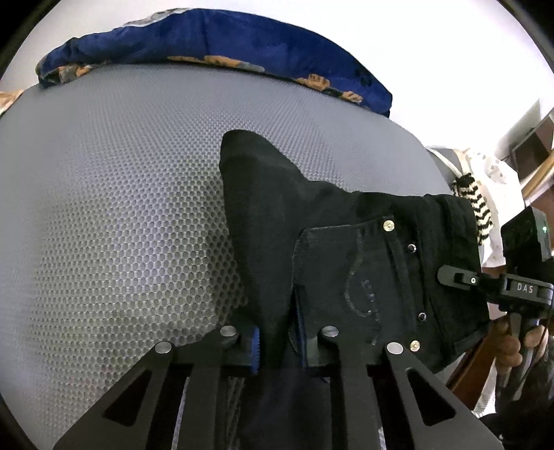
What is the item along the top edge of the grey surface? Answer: It is a rolled or folded piece of dark blue cloth with patterned brownish edging.
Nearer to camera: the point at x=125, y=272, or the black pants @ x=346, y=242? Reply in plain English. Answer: Of the black pants @ x=346, y=242 and the point at x=125, y=272, the one nearer the lens is the point at x=125, y=272.
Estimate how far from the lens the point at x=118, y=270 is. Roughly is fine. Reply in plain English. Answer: The point at x=118, y=270 sits 12 centimeters from the camera.
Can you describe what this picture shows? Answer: A black garment with a pocket and metal studs lies on a grey textured surface, with black gripper fingers at the bottom and a hand-held black gripper on the right.
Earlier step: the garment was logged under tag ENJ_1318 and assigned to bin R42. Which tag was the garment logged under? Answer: ENJ_1318
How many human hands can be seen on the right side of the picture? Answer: One hand
